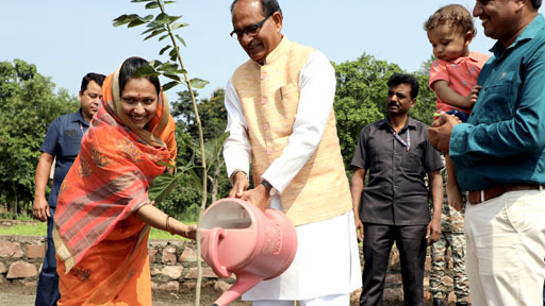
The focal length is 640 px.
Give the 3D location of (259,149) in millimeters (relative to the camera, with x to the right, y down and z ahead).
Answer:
(-64, -18, 3124)

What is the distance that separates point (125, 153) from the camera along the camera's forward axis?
301 centimetres

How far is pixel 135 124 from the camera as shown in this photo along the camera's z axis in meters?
3.04

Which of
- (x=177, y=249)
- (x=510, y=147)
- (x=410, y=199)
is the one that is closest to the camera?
(x=510, y=147)

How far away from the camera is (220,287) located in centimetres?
794

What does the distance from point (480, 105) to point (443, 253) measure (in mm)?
4609

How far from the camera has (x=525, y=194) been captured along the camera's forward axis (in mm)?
2277

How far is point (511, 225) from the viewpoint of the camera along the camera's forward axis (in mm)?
2267

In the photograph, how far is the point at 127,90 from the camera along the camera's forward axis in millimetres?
2949

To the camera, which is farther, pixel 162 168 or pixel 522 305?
pixel 162 168

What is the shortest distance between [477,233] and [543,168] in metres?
0.33

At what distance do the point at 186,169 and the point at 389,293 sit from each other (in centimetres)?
590

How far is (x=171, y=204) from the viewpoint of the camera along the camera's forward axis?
1078 inches

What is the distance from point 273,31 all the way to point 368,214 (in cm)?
236

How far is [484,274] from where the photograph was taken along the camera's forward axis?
91.5 inches

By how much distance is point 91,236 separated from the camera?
3.07 meters

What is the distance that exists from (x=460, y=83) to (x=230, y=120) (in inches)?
45.2

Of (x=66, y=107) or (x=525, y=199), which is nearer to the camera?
(x=525, y=199)

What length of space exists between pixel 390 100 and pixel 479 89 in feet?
8.34

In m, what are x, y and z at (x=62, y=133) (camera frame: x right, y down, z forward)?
(-1.69, -0.16, 5.22)

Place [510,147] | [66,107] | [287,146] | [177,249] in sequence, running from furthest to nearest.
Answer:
1. [66,107]
2. [177,249]
3. [287,146]
4. [510,147]

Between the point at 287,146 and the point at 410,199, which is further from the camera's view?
the point at 410,199

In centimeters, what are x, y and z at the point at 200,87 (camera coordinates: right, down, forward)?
(-24, -22, 217)
